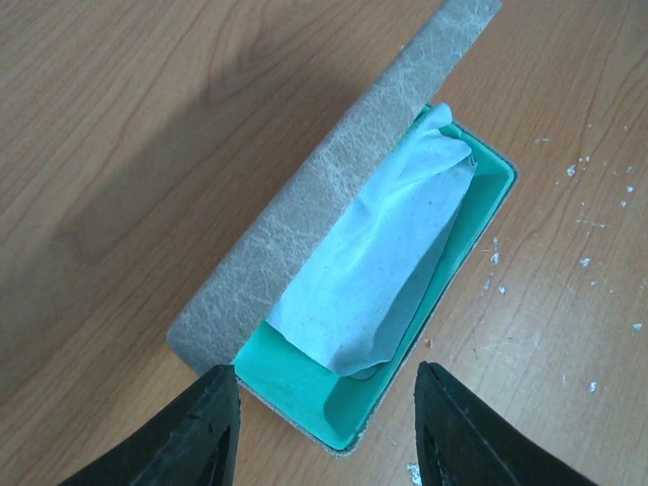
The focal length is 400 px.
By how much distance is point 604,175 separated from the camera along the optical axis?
242 mm

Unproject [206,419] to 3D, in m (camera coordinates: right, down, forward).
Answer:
(-0.022, 0.033, 0.074)

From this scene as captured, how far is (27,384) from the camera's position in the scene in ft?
0.495

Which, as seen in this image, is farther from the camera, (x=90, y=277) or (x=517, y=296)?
(x=517, y=296)

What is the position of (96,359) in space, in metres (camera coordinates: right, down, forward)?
(-0.090, 0.047, 0.158)

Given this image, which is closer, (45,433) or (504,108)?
(45,433)

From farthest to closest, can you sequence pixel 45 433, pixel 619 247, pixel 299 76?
pixel 619 247 > pixel 299 76 > pixel 45 433

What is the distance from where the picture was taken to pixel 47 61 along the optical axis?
0.178m

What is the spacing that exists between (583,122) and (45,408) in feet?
1.054

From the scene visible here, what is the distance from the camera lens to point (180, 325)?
10.5 centimetres

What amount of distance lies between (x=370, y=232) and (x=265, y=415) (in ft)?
0.306

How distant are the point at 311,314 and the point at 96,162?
0.382 ft

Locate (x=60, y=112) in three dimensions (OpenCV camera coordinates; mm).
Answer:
(-116, -59, 175)

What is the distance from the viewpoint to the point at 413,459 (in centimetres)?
17.9

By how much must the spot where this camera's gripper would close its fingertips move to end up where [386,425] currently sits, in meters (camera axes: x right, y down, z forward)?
(0.028, 0.048, 0.084)

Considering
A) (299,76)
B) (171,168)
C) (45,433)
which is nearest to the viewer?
(45,433)

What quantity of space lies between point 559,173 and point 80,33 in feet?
0.874

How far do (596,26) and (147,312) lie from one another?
334 mm

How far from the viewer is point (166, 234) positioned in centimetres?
17.5

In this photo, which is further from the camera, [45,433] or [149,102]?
[149,102]

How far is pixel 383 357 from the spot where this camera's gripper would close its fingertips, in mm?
83

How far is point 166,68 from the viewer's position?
0.191 m

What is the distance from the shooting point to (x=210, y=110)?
0.629ft

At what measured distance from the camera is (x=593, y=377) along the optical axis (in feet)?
0.688

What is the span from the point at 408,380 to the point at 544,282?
96 millimetres

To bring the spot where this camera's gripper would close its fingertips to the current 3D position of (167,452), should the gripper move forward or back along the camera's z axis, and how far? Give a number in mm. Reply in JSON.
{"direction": "back", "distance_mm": 36}

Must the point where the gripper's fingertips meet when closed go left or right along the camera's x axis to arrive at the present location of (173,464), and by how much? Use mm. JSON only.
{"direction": "left", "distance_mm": 24}
